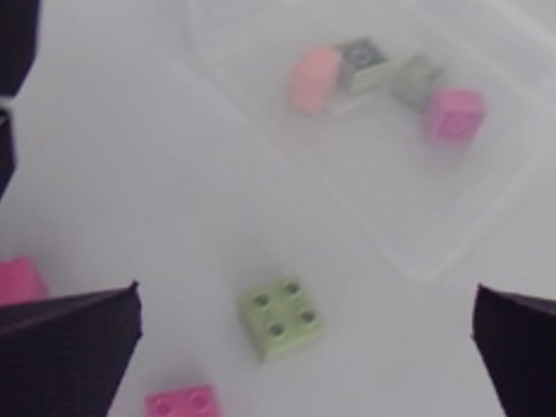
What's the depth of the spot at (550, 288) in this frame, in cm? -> approximately 29.3 cm
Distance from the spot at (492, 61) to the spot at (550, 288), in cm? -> approximately 19.9 cm
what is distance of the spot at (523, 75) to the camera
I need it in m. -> approximately 0.142 m
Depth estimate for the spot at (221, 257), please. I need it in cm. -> approximately 29.0 cm
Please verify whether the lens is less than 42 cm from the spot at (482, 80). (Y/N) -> Y
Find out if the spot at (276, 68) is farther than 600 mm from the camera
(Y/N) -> N
